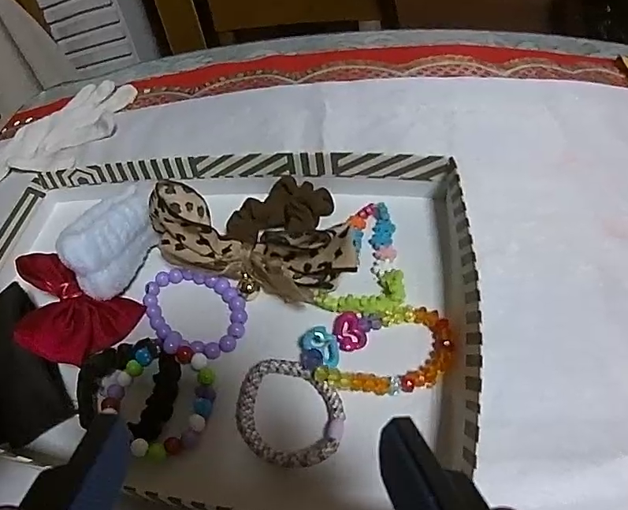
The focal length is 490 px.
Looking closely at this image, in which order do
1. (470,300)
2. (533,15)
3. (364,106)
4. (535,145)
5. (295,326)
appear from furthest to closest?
(533,15), (364,106), (535,145), (295,326), (470,300)

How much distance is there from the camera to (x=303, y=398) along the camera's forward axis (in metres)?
0.241

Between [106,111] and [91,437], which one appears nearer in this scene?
[91,437]

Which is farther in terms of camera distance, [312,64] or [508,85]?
[312,64]

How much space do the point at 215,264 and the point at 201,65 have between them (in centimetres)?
32.8

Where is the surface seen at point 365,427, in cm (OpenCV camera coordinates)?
(2.7, 8.5, 22.8)

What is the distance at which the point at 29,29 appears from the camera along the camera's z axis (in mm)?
792

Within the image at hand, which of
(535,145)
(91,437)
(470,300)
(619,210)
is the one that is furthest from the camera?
(535,145)

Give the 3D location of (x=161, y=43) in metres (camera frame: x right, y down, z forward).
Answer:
(-0.388, -0.573, 1.155)

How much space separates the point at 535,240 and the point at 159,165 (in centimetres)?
26.8

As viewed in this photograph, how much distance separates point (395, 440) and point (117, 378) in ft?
0.643

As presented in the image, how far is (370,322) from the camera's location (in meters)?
0.265

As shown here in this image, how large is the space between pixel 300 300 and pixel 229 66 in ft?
1.104

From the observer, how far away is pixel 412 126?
39.1 centimetres

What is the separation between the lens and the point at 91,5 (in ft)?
2.964

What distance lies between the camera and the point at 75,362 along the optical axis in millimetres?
240

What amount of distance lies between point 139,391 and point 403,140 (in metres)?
0.271

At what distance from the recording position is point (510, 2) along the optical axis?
30.35 inches

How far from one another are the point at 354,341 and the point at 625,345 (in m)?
0.167

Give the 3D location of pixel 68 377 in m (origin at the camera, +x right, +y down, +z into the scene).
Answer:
(-0.148, 0.073, 0.259)

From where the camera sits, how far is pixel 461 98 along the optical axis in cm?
41.7

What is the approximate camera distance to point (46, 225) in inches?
14.16

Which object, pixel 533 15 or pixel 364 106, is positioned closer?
pixel 364 106
